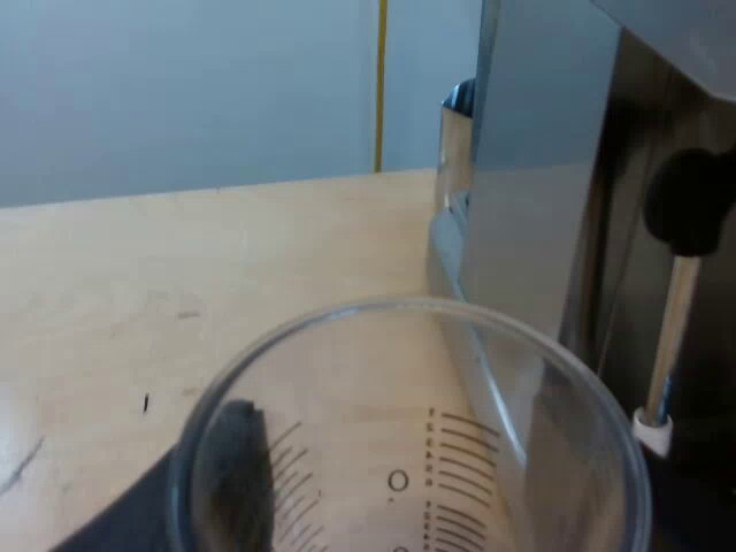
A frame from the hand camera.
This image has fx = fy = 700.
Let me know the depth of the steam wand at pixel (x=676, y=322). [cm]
21.3 cm

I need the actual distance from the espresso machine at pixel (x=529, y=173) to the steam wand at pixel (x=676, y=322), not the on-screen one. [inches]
3.1 in

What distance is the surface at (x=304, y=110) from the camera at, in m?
0.995 m

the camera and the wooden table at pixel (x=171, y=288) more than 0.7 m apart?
no

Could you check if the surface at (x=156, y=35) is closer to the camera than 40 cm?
no

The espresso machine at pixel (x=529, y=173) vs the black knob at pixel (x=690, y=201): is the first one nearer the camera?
no

